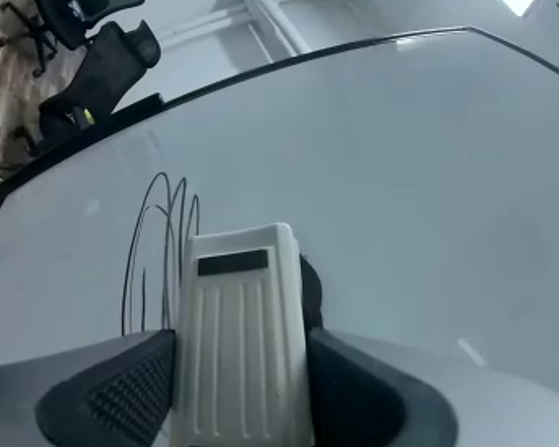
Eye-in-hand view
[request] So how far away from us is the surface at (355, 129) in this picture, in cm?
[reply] 19.5 cm
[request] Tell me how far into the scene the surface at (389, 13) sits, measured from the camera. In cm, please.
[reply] 190.3 cm
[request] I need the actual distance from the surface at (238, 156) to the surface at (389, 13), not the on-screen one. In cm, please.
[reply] 285.0 cm
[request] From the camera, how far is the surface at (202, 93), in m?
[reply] 0.283 m
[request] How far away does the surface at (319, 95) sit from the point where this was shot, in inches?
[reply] 9.3 in
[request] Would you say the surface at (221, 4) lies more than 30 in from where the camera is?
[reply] yes
